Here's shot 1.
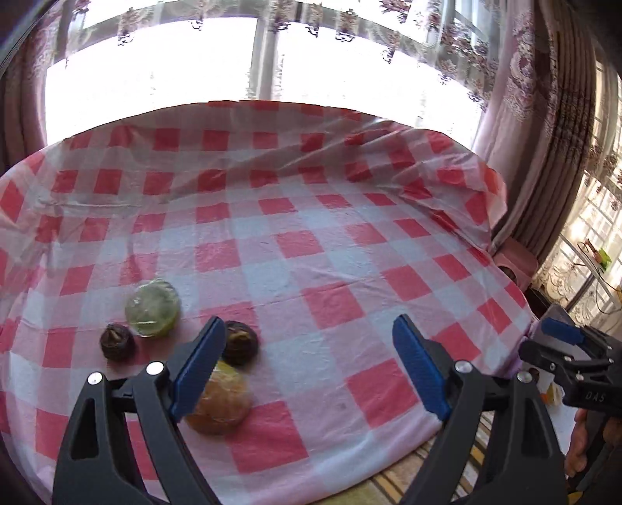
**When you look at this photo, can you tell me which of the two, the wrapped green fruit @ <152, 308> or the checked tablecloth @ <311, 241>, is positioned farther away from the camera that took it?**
the checked tablecloth

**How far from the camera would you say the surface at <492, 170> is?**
36.4 cm

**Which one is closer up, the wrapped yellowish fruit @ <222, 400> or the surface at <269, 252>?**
the wrapped yellowish fruit @ <222, 400>

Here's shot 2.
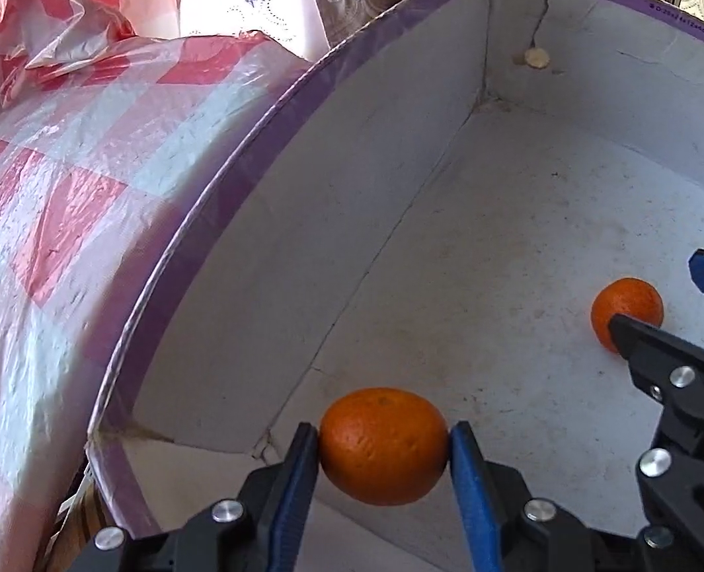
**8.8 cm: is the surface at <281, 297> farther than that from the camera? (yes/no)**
yes

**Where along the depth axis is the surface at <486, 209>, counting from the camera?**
22.6 cm

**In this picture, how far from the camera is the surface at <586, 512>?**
14.0 cm

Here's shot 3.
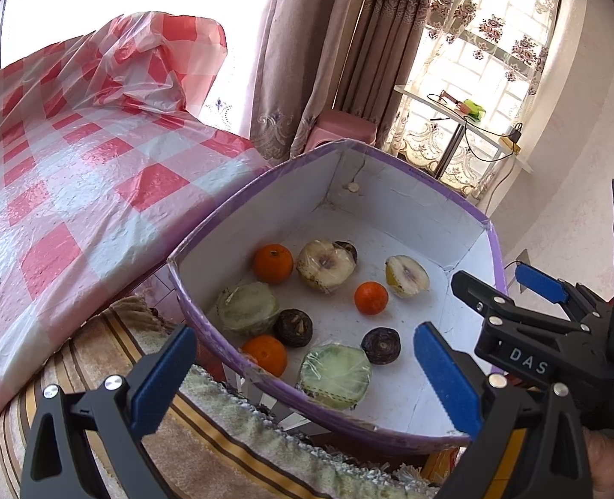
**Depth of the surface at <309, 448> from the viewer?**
11.8 cm

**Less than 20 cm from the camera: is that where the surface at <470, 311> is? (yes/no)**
no

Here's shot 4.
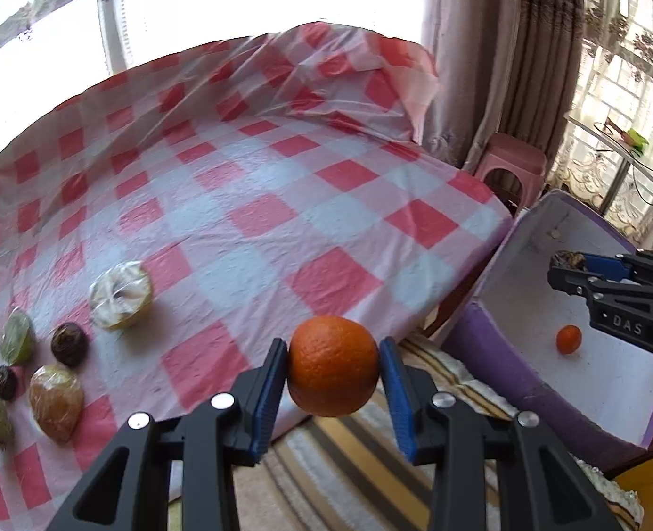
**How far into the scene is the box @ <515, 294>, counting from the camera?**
33.8 cm

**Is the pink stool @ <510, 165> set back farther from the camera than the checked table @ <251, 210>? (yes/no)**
yes

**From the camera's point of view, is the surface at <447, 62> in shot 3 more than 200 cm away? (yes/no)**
no

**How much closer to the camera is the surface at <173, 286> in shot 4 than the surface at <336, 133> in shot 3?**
83.3 cm

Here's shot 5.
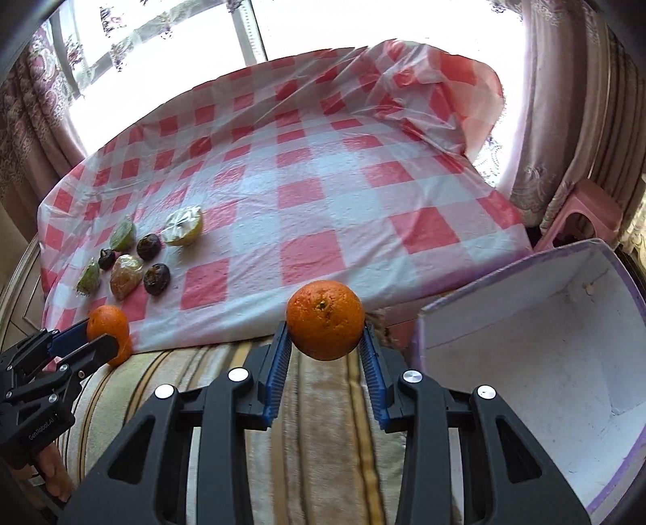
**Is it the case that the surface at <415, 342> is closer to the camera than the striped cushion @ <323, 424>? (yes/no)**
no

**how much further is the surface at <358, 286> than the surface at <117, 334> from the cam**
7.6 cm

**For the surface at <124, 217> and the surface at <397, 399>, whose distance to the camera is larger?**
the surface at <124, 217>

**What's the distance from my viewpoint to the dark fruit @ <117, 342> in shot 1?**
15.6 cm

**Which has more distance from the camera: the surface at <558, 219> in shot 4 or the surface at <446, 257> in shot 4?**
the surface at <558, 219> in shot 4

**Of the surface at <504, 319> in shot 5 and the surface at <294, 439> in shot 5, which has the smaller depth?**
the surface at <294, 439> in shot 5

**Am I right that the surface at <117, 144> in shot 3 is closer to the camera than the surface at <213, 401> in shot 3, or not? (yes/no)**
no

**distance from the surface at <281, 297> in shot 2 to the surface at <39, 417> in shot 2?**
10.2 cm

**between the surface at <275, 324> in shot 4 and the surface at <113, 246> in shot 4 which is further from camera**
the surface at <113, 246> in shot 4

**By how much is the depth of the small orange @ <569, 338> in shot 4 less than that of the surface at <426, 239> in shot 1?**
14.2 cm

